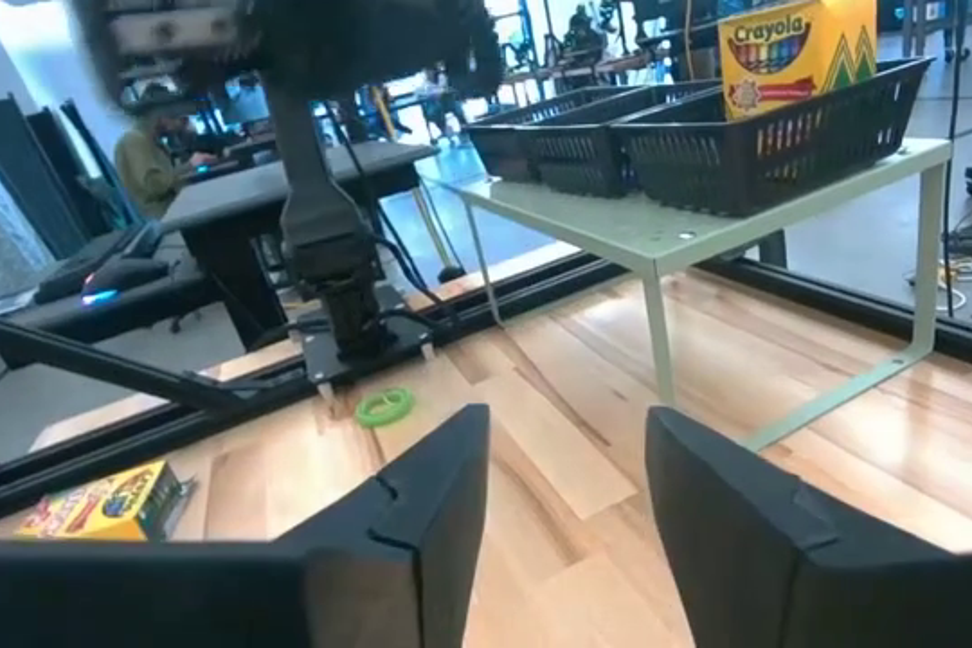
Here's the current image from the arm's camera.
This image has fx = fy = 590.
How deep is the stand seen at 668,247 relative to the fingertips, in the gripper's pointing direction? roughly 8.1 inches
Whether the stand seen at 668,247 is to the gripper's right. yes
